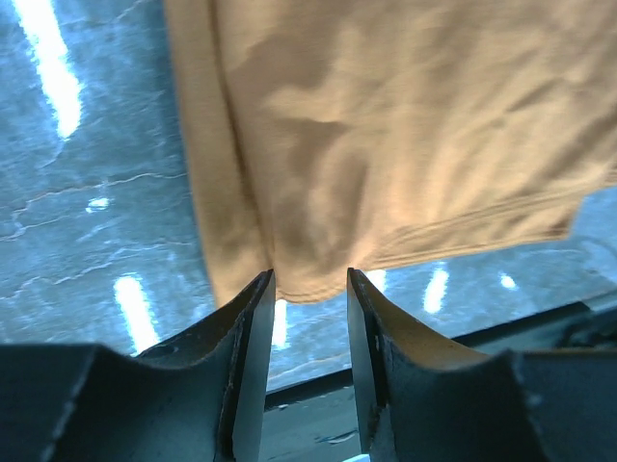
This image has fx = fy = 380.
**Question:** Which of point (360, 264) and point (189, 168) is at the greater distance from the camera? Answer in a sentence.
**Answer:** Point (360, 264) is further.

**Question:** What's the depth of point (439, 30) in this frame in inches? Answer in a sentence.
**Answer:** The camera is 5.7 in from point (439, 30).

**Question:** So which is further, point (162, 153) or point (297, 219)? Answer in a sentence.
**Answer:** The farther one is point (297, 219).

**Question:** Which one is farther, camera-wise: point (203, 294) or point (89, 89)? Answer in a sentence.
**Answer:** Point (203, 294) is further.

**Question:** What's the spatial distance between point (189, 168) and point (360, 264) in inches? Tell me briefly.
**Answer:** Around 4.0 in.

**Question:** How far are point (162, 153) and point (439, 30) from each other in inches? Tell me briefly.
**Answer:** Roughly 4.5 in in a straight line.

